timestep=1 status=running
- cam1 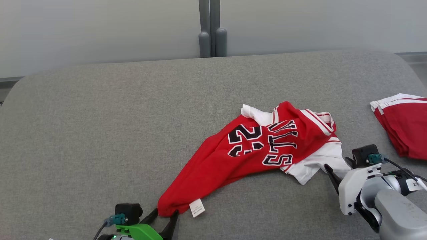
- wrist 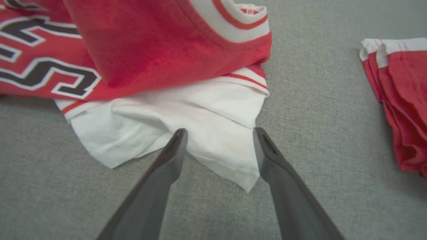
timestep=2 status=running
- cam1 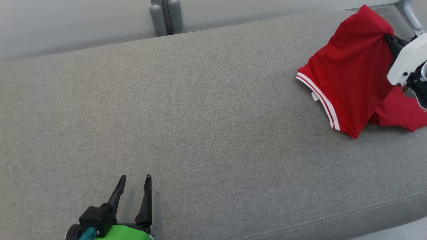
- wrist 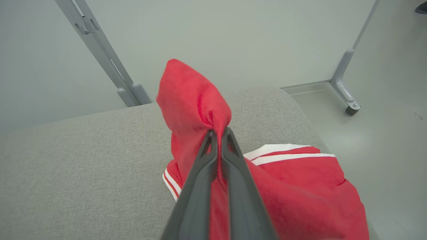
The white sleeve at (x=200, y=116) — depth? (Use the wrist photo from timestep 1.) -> Its depth is about 12.0 cm.
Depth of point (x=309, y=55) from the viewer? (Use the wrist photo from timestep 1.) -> Estimated at 17.7 cm.
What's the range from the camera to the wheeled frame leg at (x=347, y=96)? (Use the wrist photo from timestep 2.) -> About 75.9 cm.
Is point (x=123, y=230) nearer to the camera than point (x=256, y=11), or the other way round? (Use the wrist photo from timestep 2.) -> Point (x=123, y=230) is nearer.
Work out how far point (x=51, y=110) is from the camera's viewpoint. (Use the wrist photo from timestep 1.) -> Roughly 12.9 cm.
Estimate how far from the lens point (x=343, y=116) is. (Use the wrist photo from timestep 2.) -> Its depth is about 86.1 cm.
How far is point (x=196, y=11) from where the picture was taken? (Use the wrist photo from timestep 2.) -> 53.2 cm or so.
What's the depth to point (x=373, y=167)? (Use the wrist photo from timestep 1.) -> Looks like 13.3 cm.
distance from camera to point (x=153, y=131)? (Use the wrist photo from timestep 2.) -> Close to 36.7 cm.
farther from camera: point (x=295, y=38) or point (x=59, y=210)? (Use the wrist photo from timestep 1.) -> point (x=295, y=38)
